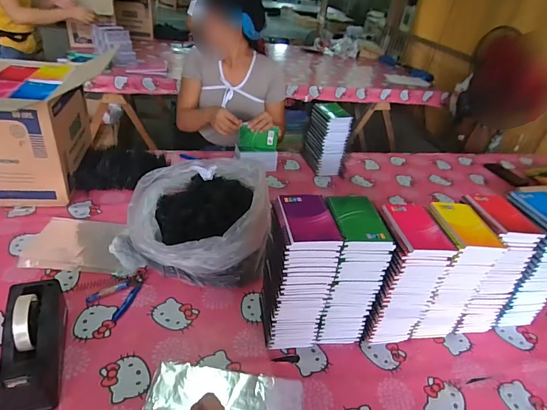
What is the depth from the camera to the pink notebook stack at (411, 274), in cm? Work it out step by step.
Edge pixels: (418, 204), (401, 341)
True size across the view ≈ 26.5 cm
Size in the image = √((418 - 401)² + (341 - 204)²) = 138 px
Focal length ≈ 370 px
Distance from the camera = focal length × true size / size in the image = 370 × 26.5 / 138 = 71.1 cm
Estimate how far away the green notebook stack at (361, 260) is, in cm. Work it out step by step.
Edge pixels: (362, 196), (352, 343)
True size across the view ≈ 28.3 cm
Size in the image = √((362 - 352)² + (343 - 196)²) = 147 px
Distance from the camera = focal length × true size / size in the image = 370 × 28.3 / 147 = 71.2 cm
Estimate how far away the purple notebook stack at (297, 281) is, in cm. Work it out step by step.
Edge pixels: (312, 194), (291, 348)
True size across the view ≈ 28.5 cm
Size in the image = √((312 - 291)² + (348 - 194)²) = 155 px
Distance from the camera = focal length × true size / size in the image = 370 × 28.5 / 155 = 68.0 cm
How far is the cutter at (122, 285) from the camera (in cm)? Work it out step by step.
Edge pixels: (86, 304), (147, 271)
True size across the view ≈ 14.5 cm
Size in the image = √((147 - 86)² + (304 - 271)²) = 69 px
Distance from the camera = focal length × true size / size in the image = 370 × 14.5 / 69 = 77.8 cm
